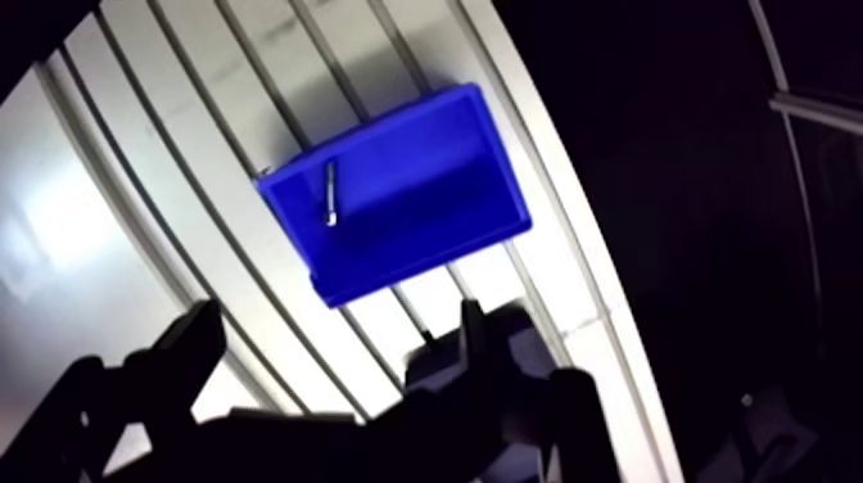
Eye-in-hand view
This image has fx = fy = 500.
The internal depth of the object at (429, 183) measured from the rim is 7.0 centimeters.
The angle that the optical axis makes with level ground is 69°.
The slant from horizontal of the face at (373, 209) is 4°.
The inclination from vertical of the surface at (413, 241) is 7°.
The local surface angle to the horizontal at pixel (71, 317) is 0°.
